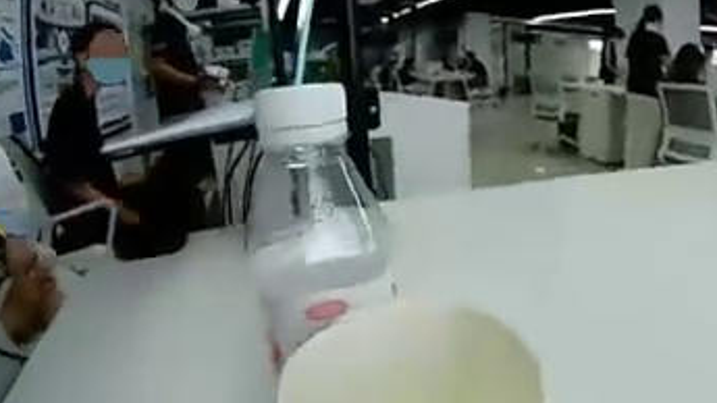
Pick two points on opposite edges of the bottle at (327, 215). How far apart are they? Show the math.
Physical size ≈ 4.9 cm
Opposite edges: (248, 233), (376, 204)
Size in pixels = sqrt((376 - 248)^2 + (233 - 204)^2) = 131 px
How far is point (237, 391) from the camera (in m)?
0.250
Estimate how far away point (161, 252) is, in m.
0.463
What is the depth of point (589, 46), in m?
4.876
